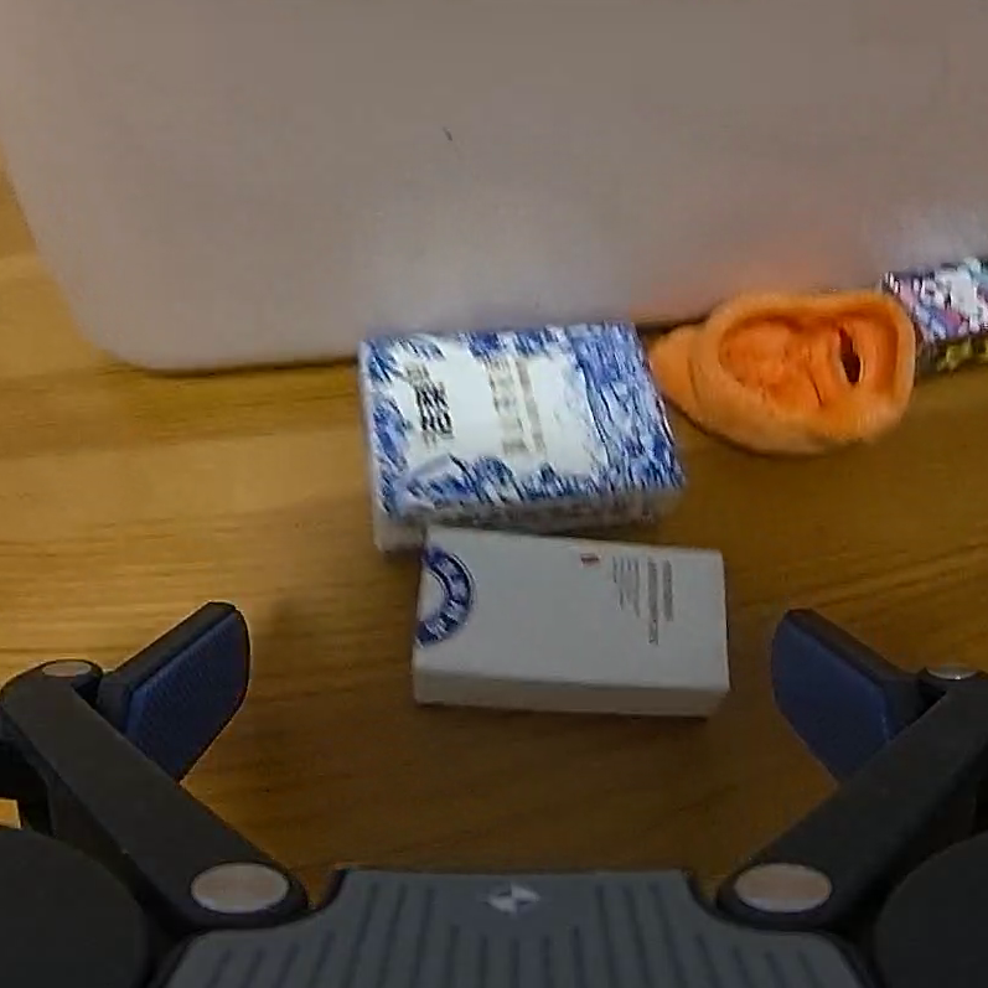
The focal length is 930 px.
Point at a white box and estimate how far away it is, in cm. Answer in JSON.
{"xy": [557, 626], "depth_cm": 17.1}
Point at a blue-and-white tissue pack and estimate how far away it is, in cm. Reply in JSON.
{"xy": [536, 430], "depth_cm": 19.0}
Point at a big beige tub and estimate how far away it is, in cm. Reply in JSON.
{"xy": [336, 39], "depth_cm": 14.2}
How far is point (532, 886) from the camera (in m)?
0.06
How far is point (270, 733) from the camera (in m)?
0.17
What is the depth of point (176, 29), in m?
0.13
